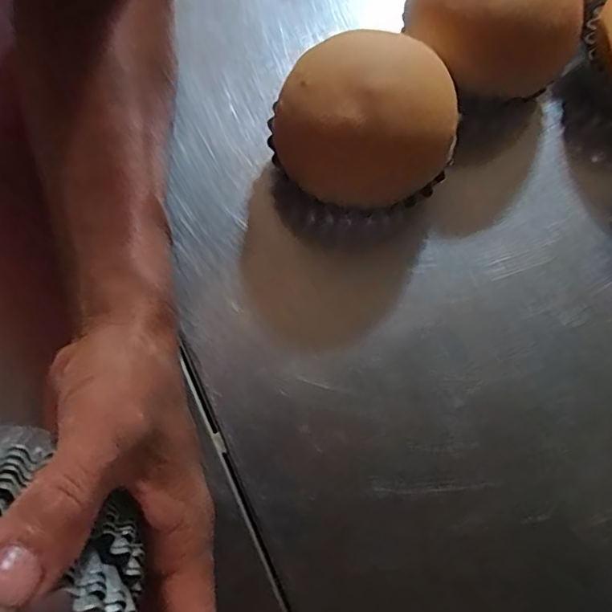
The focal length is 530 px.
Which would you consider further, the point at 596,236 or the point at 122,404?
the point at 596,236

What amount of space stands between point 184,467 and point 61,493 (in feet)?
0.198

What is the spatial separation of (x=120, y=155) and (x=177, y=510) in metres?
0.160

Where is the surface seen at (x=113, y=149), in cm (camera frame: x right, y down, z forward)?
(-9.0, -7.3, 25.1)

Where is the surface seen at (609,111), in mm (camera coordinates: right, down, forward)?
(182, -116, 320)

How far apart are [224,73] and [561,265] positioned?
23.7 centimetres

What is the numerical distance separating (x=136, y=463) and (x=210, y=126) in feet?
0.702

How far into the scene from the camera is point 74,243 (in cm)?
25.0

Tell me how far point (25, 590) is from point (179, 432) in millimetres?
78

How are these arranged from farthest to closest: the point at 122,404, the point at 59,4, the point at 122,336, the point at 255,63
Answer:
the point at 255,63, the point at 59,4, the point at 122,336, the point at 122,404

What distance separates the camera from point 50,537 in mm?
144

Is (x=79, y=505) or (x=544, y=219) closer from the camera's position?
(x=79, y=505)

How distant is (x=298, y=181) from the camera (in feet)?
0.947

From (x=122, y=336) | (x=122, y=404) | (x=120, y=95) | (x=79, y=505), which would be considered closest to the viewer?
(x=79, y=505)

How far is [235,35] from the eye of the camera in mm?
350

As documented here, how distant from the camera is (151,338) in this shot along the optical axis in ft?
0.705

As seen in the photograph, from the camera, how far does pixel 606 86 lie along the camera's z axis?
315 mm

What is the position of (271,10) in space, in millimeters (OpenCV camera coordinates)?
(-23, -197, 356)

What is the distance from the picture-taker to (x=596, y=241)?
0.304m

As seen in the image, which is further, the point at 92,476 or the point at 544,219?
the point at 544,219

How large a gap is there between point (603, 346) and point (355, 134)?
18.6 centimetres

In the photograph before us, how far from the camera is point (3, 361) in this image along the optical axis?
0.940 ft

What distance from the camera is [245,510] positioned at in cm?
26.0
